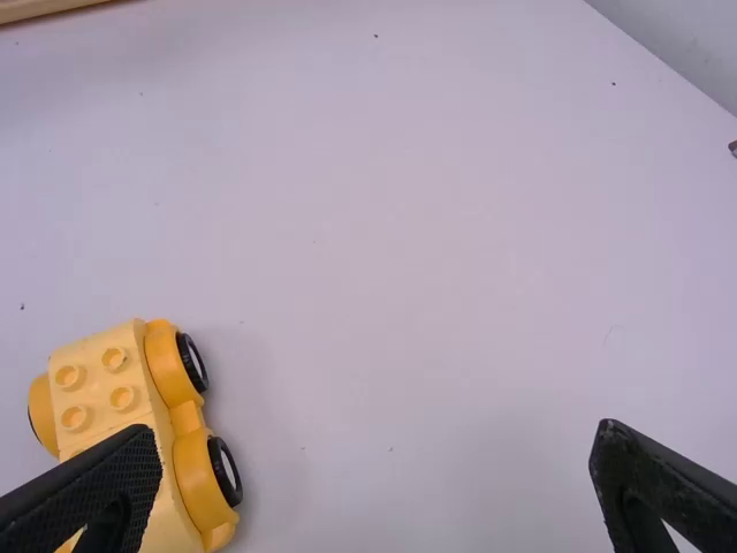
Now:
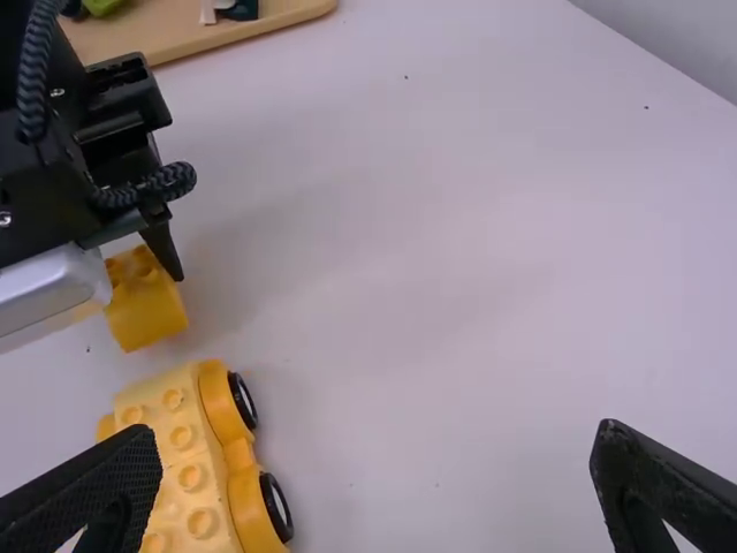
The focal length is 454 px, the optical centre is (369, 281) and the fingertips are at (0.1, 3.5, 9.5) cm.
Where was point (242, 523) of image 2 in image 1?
[187, 487]
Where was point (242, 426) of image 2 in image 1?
[191, 389]
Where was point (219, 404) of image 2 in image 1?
[166, 366]
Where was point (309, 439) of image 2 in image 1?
[261, 403]
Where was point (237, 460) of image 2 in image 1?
[184, 423]
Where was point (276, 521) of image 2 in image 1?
[225, 485]
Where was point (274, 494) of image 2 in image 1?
[223, 458]
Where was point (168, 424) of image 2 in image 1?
[108, 385]
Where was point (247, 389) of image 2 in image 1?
[196, 351]
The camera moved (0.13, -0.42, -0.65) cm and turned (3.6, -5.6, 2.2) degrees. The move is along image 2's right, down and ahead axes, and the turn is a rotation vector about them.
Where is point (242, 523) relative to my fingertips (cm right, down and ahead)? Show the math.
Match in image 1: (187, 487)
Lens distortion: small
Without the rotation = (187, 487) rotated by (-3.6, 5.6, -2.2) degrees = (240, 521)
Parallax in x = 240 - 242 = -2 px, too small to triangulate
Depth: about 15.7 cm
Right of the camera: about -4.5 cm
Down from the camera: about 8.5 cm
From the fingertips = (right, down, depth) - fingertips = (-4.5, 8.5, 15.7) - (0.1, 3.5, 9.5) = (-4.6, 5.0, 6.2) cm
Between the fingers? no
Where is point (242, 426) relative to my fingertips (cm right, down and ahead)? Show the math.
Match in image 1: (191, 389)
Lens distortion: small
Without the rotation = (191, 389) rotated by (-3.6, 5.6, -2.2) degrees = (243, 421)
Parallax in y = 421 - 426 = -5 px, too small to triangulate
Depth: about 18.5 cm
Right of the camera = (x - centre x) * depth / focal length = (242 - 369) * 18.5 / 454 = -5.2 cm
Down from the camera = (y - centre y) * depth / focal length = (426 - 281) * 18.5 / 454 = 5.9 cm
From the fingertips = (right, down, depth) - fingertips = (-5.2, 5.9, 18.5) - (0.1, 3.5, 9.5) = (-5.3, 2.4, 9.0) cm
Between the fingers? no
